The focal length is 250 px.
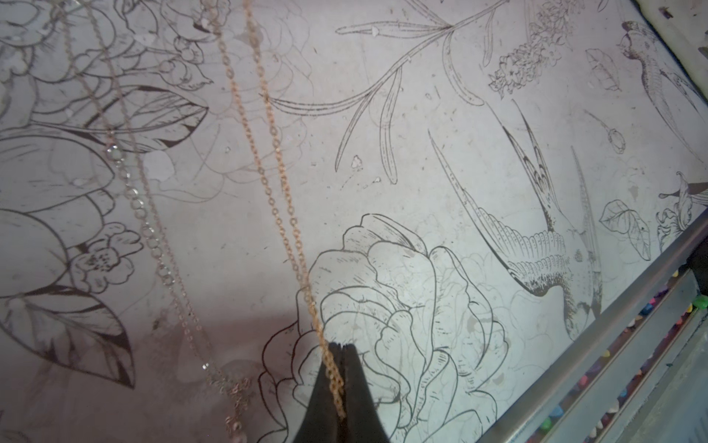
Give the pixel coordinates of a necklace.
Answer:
(294, 221)

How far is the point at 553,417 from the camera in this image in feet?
0.50

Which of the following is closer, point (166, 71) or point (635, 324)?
point (166, 71)

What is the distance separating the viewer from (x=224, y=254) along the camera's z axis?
0.11 metres

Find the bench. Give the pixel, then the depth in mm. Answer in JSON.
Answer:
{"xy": [440, 96], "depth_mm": 154}

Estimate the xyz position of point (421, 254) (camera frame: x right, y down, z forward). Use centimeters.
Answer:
(4.4, 2.0, 13.7)

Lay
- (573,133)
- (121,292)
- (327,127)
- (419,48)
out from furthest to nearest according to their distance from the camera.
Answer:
(573,133)
(419,48)
(327,127)
(121,292)

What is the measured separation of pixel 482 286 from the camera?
0.15 metres

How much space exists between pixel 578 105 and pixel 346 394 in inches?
10.25

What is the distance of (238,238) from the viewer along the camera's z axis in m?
0.11

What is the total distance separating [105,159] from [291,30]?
10.0 centimetres

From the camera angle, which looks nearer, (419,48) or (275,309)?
(275,309)

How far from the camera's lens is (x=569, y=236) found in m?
0.18

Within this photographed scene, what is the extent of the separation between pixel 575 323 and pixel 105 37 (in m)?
0.30

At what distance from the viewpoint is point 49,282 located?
0.09 meters

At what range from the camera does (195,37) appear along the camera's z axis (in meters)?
0.11

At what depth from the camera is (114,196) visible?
0.317ft

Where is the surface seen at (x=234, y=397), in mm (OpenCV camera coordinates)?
(-44, 69, 102)

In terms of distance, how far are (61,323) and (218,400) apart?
6.1 cm
